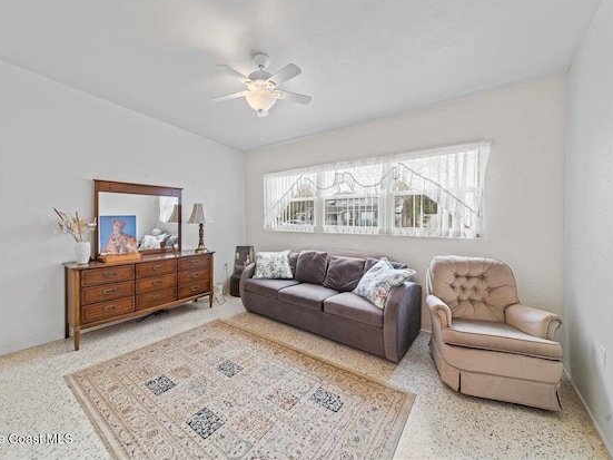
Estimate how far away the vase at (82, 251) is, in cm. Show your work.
Edge pixels: (83, 241), (84, 265)
Actual span ~ 24.9 cm
Span in pixels = sqrt((84 - 83)**2 + (265 - 241)**2) = 24 px
Focal length ~ 270 px
Distance from the camera = focal length * actual span / span in pixels = 270 * 24.9 / 24 = 280.1 cm
